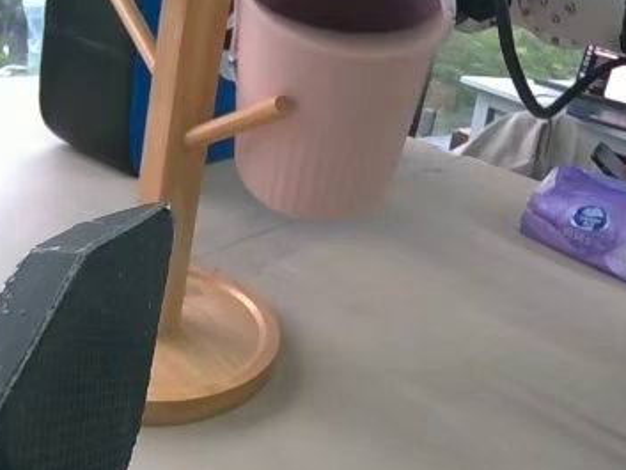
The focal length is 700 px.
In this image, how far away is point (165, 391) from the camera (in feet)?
0.973

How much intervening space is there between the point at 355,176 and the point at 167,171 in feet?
0.273

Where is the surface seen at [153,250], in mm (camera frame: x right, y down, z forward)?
(-21, 2, 95)

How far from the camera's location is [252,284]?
41.4 cm

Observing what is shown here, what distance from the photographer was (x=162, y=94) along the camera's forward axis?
254 millimetres

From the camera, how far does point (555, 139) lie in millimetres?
1184

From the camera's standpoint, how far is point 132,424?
0.087 m

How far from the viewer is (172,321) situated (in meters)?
0.332

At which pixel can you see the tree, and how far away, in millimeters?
(201, 22), 246 millimeters

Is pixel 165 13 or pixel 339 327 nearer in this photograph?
pixel 165 13

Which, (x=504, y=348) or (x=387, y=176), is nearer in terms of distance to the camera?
(x=387, y=176)

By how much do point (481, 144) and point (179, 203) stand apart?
40.20 inches

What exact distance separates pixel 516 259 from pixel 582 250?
0.067m

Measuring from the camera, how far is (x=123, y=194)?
1.647 feet

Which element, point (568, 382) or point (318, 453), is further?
point (568, 382)

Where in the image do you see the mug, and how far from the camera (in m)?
(330, 93), 0.266 m

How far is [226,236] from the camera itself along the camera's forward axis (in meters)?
0.466

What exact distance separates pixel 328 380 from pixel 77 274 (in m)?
0.281

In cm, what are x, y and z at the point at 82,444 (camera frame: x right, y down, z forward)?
(-2.3, 2.1, 7.2)
